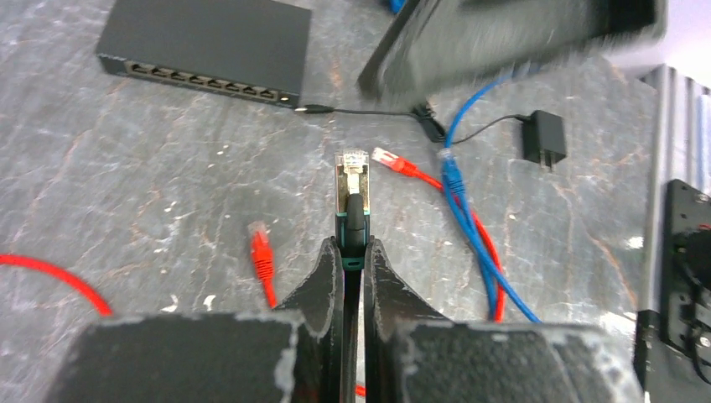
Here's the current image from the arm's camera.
Input: Answer this for the image: pixel (205, 143) closer to the camera than pixel (597, 245)? Yes or no?
Output: Yes
Input: depth of pixel (233, 106)
A rough figure will do.
Output: The distance between the lens and pixel (233, 106) is 12 inches.
Input: Give the depth of the switch at (205, 46) relative to the camera. A rough figure will do.
Output: The distance from the camera to the switch at (205, 46) is 12 inches.
Input: Quick one: pixel (246, 54) nearer the lens than pixel (412, 67)? Yes or no?
Output: No
Input: Pick the farther one: pixel (457, 82) or pixel (227, 55).
Output: In this photo, of pixel (457, 82) and pixel (227, 55), the more distant one is pixel (227, 55).
